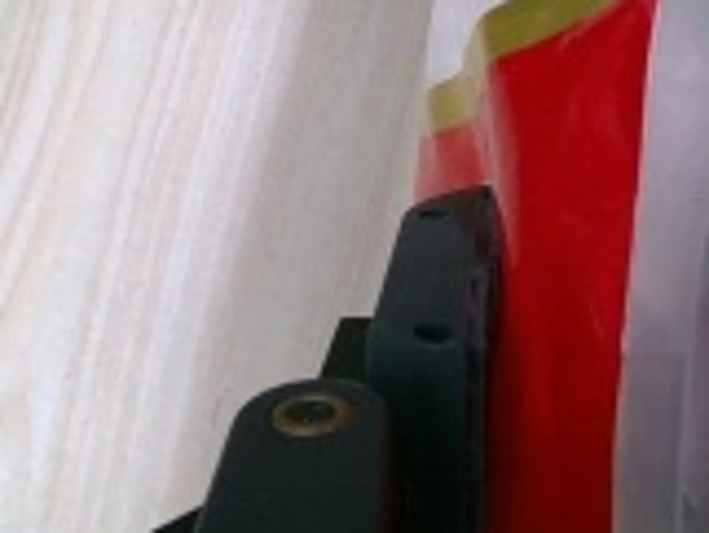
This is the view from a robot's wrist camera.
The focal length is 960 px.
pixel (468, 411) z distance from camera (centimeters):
8.5
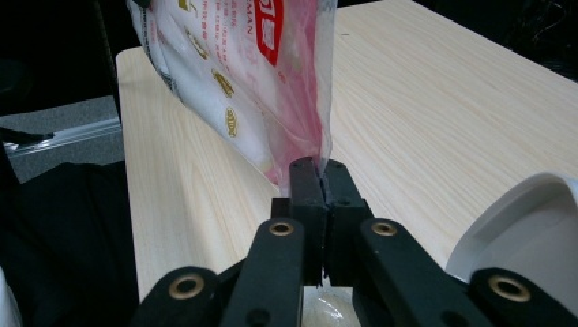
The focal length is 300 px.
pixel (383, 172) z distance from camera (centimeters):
30.9
